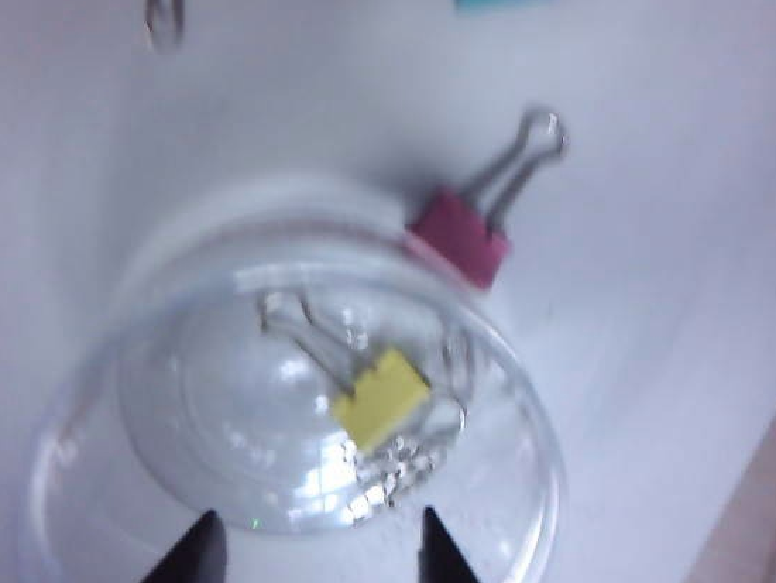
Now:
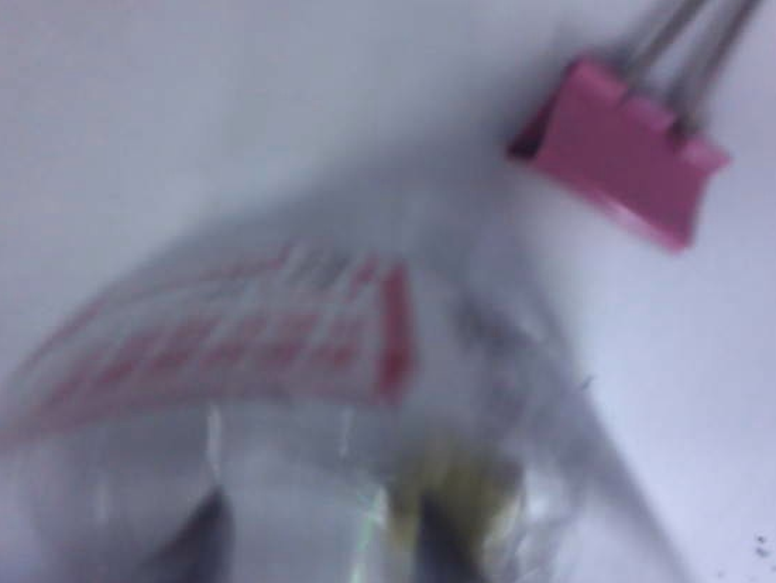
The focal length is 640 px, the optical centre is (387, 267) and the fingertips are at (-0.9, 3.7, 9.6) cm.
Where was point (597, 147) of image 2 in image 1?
[448, 234]
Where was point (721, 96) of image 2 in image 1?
[511, 217]
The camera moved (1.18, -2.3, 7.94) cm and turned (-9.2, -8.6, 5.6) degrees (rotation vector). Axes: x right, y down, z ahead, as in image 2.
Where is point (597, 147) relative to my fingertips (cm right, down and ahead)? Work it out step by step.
Same point in image 1: (448, 234)
Lens distortion: small
Corrected for the turn = (448, 234) rotated by (9.2, 8.6, -5.6) degrees = (541, 116)
Shift in x = 541 - 597 = -56 px
Pixels from centre = 541 - 387 = 154 px
Depth = (focal length * move right - pixels from centre * move ahead) / shift = (640 * 1.18 - 154 * 7.94) / (-56) = (755.2 - 1222.76) / (-56) = -467.56 / (-56) = 8.3 cm
Right of the camera = (x - centre x) * depth / focal length = (597 - 387) * 8.3 / 640 = 2.7 cm
Down from the camera = (y - centre y) * depth / focal length = (147 - 267) * 8.3 / 640 = -1.6 cm
Offset = (right, down, depth) - fingertips = (2.7, -1.6, 8.3) - (-0.9, 3.7, 9.6) = (3.6, -5.3, -1.3) cm
If I closed now, would that point be between the fingertips? no
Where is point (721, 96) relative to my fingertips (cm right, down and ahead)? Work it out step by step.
Same point in image 1: (511, 217)
Lens distortion: small
Corrected for the turn = (511, 217) rotated by (9.2, 8.6, -5.6) degrees = (608, 89)
Shift in x = 608 - 721 = -113 px
Pixels from centre = 608 - 387 = 221 px
Depth = (focal length * move right - pixels from centre * move ahead) / shift = (640 * 1.18 - 221 * 7.94) / (-113) = (755.2 - 1754.74) / (-113) = -999.54 / (-113) = 8.8 cm
Right of the camera = (x - centre x) * depth / focal length = (721 - 387) * 8.8 / 640 = 4.6 cm
Down from the camera = (y - centre y) * depth / focal length = (96 - 267) * 8.8 / 640 = -2.4 cm
Offset = (right, down, depth) - fingertips = (4.6, -2.4, 8.8) - (-0.9, 3.7, 9.6) = (5.5, -6.1, -0.8) cm
If I closed now, would that point be between the fingertips? no
